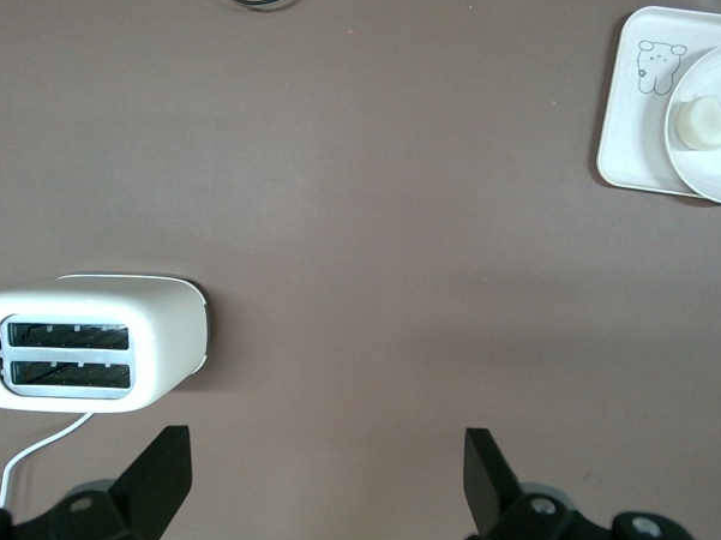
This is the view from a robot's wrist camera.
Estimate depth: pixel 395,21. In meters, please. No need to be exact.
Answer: 0.60 meters or so.
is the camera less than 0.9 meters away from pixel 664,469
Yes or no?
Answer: Yes
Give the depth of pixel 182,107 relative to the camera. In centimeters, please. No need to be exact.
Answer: Somewhere near 61 centimeters.
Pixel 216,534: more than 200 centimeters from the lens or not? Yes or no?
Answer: No
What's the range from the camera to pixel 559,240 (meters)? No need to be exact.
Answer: It's 0.62 meters away.
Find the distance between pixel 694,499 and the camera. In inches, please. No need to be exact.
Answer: 25 inches from the camera.
